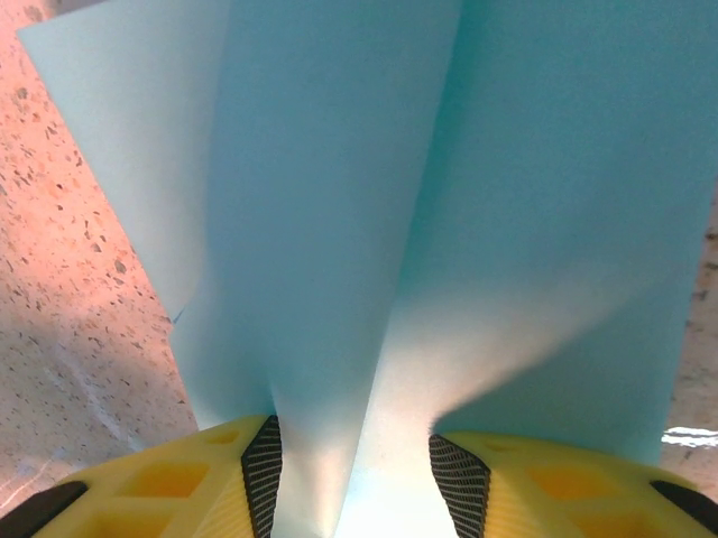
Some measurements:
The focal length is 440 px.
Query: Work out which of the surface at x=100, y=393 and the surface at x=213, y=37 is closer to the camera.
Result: the surface at x=213, y=37
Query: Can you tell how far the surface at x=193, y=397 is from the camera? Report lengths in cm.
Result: about 11.9 cm
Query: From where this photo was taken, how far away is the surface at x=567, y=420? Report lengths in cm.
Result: about 7.3 cm
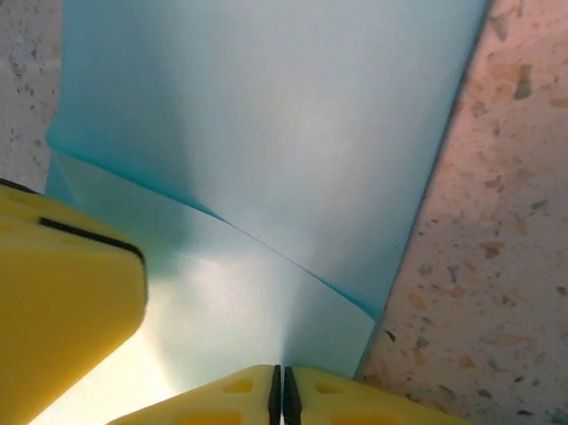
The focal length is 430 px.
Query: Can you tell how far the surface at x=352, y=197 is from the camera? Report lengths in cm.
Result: about 7.7 cm
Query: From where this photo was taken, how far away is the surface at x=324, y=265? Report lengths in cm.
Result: about 8.3 cm
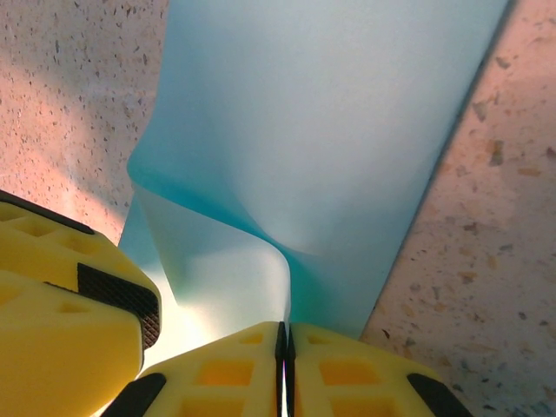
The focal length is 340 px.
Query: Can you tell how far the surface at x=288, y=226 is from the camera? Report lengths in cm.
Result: about 9.4 cm
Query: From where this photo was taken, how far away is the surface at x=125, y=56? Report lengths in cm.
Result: about 12.6 cm
